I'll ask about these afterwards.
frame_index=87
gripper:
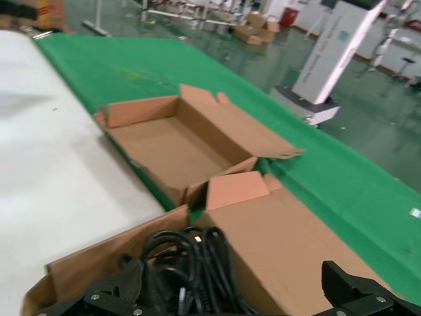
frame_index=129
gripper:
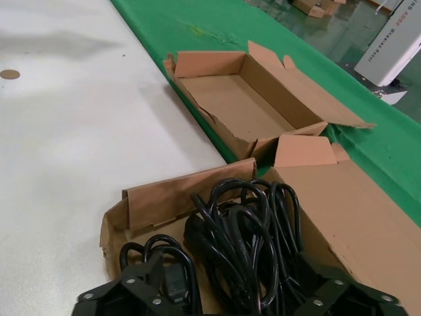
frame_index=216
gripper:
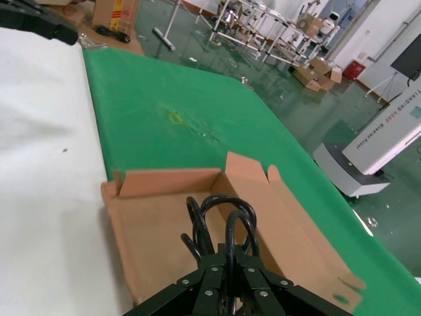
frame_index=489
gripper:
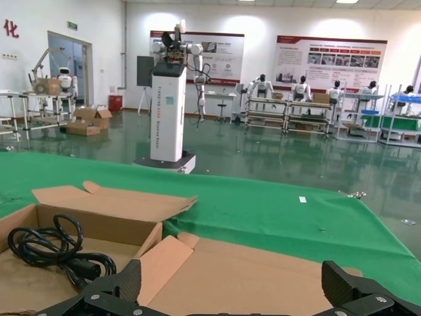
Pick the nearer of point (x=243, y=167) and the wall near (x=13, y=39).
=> point (x=243, y=167)
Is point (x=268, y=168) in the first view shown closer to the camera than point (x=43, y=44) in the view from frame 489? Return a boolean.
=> true
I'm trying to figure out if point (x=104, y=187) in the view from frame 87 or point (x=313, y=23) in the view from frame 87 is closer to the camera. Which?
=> point (x=104, y=187) in the view from frame 87
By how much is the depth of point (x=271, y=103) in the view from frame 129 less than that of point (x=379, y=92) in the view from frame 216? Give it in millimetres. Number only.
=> 5633
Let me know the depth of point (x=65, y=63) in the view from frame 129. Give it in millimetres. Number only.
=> 461
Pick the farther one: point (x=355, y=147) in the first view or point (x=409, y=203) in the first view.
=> point (x=355, y=147) in the first view
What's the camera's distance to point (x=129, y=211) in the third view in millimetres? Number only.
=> 374
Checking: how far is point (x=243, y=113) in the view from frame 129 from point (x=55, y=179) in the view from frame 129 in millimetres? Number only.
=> 328
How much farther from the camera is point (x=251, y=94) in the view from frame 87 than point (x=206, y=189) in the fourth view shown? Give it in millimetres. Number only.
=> 144
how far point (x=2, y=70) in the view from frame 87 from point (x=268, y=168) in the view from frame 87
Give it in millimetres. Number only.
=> 633
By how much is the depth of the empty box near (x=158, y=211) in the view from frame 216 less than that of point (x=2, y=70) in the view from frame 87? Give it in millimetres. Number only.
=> 176
